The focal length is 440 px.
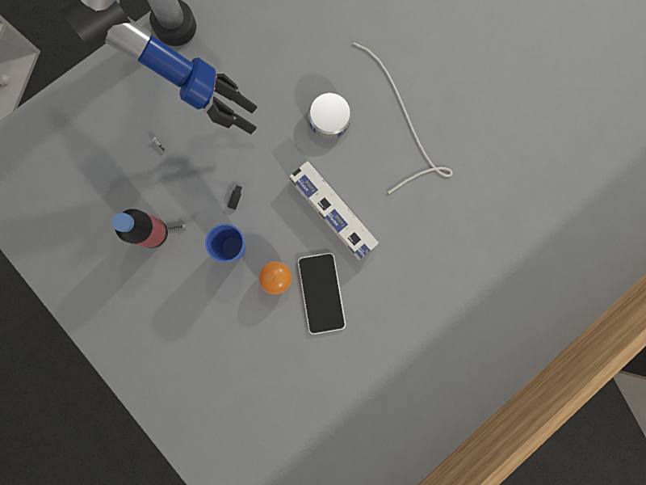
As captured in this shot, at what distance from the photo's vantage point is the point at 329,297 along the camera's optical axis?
2.808 ft

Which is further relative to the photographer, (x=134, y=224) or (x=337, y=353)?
(x=337, y=353)

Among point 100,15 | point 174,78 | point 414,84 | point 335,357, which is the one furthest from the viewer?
point 414,84

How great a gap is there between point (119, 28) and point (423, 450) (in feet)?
2.876

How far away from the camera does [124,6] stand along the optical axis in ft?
5.365

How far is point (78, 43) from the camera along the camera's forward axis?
5.294 feet

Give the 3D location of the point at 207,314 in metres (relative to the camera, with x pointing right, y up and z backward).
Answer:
(-0.221, -0.137, -0.851)

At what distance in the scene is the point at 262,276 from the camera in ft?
2.674

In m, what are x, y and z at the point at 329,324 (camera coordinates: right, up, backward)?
(0.012, -0.157, -0.851)

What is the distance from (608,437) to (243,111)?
1641 mm

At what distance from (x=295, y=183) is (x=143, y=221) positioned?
0.280m

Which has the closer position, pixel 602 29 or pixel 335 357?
pixel 335 357

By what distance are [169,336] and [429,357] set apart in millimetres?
501

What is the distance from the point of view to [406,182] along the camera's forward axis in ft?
2.932

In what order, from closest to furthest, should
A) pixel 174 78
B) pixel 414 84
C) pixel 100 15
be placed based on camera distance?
pixel 100 15 < pixel 174 78 < pixel 414 84

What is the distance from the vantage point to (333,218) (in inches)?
33.04

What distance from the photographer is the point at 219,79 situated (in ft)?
2.502

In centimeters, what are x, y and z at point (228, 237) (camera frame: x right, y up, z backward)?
(-18.2, 1.0, -85.7)

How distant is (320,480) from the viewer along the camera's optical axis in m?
0.830

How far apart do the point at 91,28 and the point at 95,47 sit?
0.032 metres

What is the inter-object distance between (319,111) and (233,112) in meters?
0.191

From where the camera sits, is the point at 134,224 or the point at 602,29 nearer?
the point at 134,224

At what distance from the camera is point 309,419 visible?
84.0 cm
